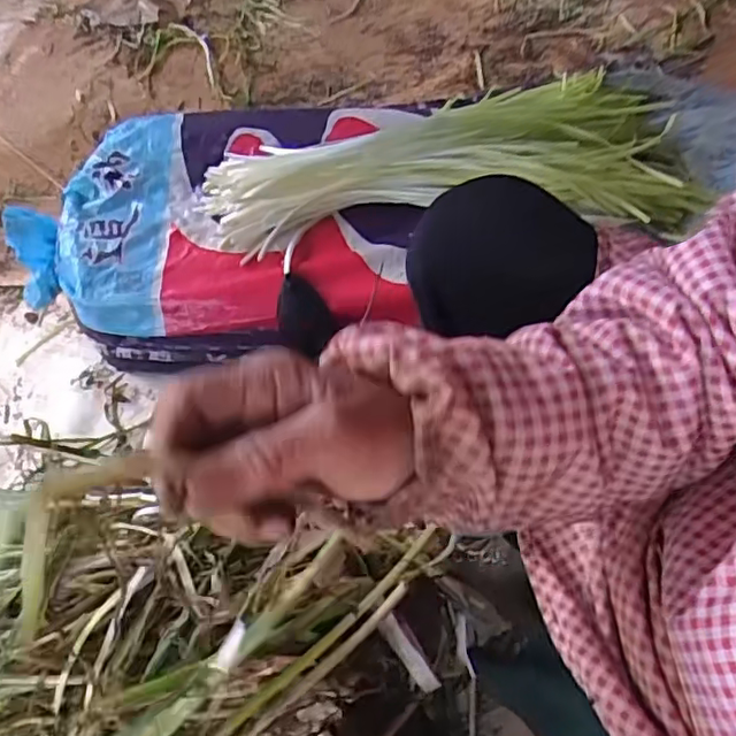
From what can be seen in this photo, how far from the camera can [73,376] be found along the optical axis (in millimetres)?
896

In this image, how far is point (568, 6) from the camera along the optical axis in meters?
1.313

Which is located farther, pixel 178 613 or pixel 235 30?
pixel 235 30

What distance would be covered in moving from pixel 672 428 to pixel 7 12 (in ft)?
5.074

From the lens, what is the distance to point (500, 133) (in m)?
0.780

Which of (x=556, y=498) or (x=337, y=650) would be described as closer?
(x=556, y=498)

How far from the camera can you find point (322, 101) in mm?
1259

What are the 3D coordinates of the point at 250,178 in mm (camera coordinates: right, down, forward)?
(-134, -215, 765)

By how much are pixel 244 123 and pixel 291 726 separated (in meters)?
0.716

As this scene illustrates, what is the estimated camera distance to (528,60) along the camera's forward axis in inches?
48.84

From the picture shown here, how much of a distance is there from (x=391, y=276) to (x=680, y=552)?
1.503ft

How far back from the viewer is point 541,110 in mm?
815

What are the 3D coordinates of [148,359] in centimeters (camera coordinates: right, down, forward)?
(-26.1, -1.0, 80.4)

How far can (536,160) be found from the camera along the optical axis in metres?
0.777

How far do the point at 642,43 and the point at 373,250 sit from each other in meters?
0.809

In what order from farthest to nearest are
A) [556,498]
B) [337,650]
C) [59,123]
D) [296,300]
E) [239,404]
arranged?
[59,123] → [296,300] → [337,650] → [556,498] → [239,404]

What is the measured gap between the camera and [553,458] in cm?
29.6

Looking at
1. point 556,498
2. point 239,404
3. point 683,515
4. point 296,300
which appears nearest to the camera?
point 239,404

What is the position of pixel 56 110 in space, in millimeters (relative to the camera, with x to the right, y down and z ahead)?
(-559, -462, 1212)

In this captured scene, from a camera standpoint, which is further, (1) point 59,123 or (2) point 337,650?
(1) point 59,123

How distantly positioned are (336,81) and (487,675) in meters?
1.079

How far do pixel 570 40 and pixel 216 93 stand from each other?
0.667 metres

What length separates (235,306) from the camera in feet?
2.370
